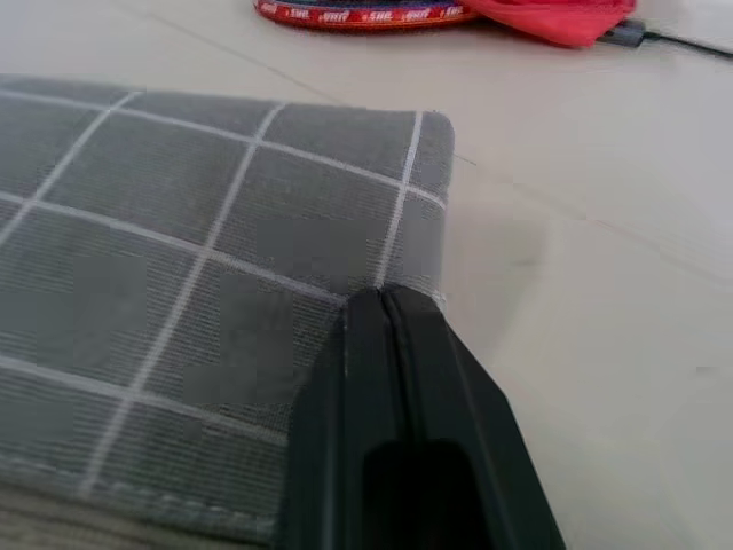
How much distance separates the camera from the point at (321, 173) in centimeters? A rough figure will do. 11
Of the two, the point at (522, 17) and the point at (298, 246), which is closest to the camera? point at (298, 246)
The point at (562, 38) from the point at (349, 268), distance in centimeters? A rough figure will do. 25
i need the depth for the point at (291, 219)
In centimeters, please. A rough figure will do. 10
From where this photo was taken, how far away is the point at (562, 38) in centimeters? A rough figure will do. 27
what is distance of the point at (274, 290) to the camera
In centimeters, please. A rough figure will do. 9
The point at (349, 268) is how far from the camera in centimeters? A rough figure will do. 10
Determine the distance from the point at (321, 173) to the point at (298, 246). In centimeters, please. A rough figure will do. 2
